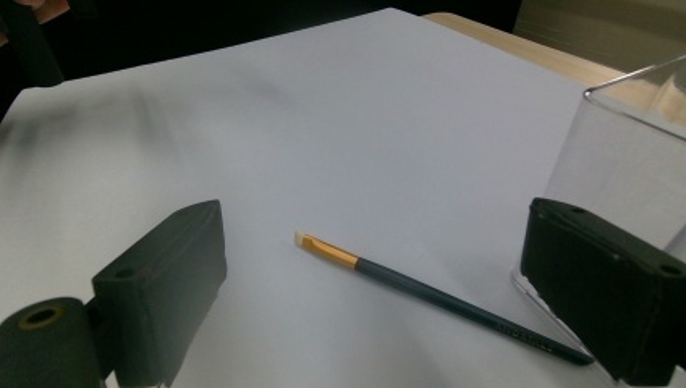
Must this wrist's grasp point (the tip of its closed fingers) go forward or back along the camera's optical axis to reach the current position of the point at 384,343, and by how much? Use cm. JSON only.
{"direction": "forward", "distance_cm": 4.5}

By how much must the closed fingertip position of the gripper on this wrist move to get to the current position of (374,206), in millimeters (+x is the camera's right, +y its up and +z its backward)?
(11, -2, -109)

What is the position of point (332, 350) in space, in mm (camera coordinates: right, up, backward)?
(-4, -70, -156)

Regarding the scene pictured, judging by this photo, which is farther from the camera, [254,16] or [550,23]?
[550,23]

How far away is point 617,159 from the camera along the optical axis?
107 millimetres

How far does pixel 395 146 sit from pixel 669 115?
157mm

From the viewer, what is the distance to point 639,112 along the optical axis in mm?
130

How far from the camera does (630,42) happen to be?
1.178 metres

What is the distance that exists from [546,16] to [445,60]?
1.354 m

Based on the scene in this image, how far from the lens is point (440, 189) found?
8.96 inches

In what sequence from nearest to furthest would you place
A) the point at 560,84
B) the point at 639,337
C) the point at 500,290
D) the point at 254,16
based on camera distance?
the point at 639,337, the point at 500,290, the point at 560,84, the point at 254,16

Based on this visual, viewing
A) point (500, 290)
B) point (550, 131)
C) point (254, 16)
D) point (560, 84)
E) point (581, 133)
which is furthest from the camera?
point (254, 16)

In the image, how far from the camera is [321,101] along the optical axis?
32.8cm

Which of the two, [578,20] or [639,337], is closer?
[639,337]

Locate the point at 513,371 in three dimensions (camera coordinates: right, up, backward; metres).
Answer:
(0.071, -0.073, -0.144)

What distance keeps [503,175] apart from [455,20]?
15.67 inches

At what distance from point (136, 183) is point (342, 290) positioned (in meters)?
0.179

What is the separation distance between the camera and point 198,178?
256 millimetres

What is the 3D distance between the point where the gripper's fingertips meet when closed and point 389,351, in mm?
77

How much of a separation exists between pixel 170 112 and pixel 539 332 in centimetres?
33.9

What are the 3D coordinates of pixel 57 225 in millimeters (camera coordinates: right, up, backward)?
(-189, -22, -231)

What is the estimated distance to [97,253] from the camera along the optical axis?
21.0 centimetres

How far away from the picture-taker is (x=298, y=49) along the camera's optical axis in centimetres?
43.4

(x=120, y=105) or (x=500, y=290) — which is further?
(x=120, y=105)

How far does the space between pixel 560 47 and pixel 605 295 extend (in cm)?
166.3

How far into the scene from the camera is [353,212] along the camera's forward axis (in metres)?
0.219

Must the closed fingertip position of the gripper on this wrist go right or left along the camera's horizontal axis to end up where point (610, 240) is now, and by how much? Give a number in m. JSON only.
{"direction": "right", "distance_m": 0.044}
